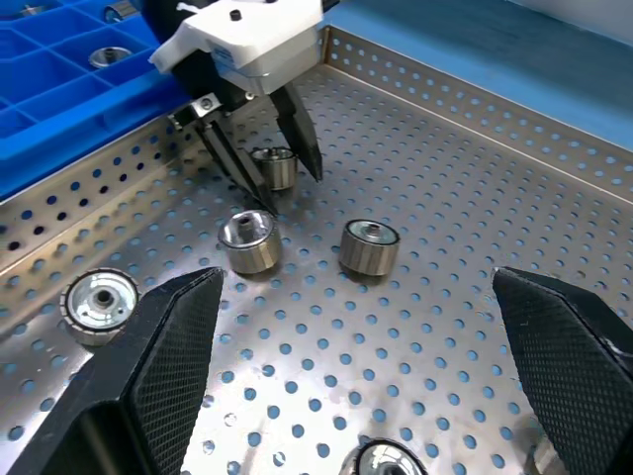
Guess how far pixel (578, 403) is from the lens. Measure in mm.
Roughly 68 millimetres.
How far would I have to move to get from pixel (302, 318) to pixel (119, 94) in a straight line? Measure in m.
About 0.184 metres apart.
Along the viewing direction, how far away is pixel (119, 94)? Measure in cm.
About 24.9 centimetres.
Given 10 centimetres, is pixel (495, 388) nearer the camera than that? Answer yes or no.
no
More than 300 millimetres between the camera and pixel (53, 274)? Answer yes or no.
no
